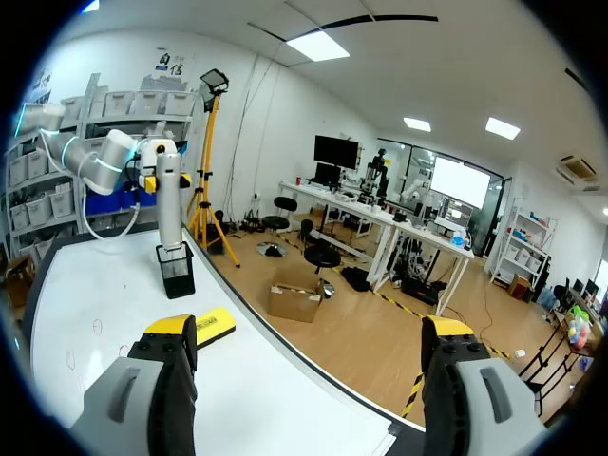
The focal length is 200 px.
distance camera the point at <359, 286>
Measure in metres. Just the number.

1.89

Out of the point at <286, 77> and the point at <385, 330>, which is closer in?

point at <385, 330>

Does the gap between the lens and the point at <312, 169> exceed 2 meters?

yes

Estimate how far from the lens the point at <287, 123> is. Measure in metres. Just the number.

2.92

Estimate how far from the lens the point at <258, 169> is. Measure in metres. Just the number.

2.86

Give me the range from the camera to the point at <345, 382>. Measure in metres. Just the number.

0.92

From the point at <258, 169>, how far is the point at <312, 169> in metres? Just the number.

1.21

